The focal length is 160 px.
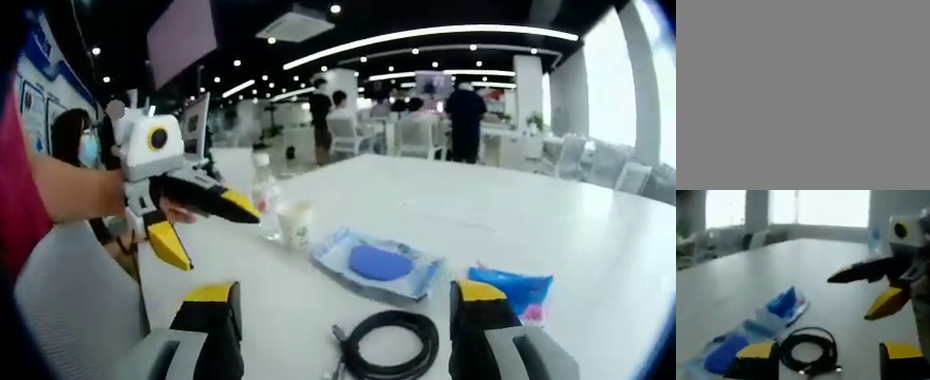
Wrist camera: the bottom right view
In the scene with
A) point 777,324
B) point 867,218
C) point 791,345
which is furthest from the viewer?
point 867,218

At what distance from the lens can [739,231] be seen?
7.930ft

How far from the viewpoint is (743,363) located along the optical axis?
8.2 cm

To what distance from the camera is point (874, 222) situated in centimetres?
197.2

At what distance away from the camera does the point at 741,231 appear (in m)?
2.42

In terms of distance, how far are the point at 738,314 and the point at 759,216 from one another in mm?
2835

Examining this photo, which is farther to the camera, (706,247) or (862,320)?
(706,247)

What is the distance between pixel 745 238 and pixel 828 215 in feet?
4.41

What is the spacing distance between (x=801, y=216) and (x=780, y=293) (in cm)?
225.3

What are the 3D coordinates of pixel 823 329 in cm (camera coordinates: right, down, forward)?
(4.5, 10.2, 36.4)

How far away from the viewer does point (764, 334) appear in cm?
33.0

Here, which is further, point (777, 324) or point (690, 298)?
point (690, 298)

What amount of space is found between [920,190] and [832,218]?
1372 millimetres

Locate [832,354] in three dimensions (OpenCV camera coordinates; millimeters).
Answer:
(50, 130, 280)

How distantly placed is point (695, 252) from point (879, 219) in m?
2.79

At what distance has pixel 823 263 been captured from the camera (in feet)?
3.04

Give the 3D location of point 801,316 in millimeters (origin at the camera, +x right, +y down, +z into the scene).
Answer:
(-4, 82, 425)

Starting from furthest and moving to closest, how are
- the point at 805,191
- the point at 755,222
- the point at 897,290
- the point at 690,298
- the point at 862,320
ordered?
the point at 755,222 > the point at 805,191 > the point at 690,298 > the point at 862,320 > the point at 897,290

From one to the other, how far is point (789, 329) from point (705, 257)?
8.532 feet

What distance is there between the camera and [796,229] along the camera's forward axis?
260.4 cm

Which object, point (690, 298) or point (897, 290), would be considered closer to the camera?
point (897, 290)

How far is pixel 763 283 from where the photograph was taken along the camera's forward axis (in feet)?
2.11

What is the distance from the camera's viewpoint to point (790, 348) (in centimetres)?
30.4
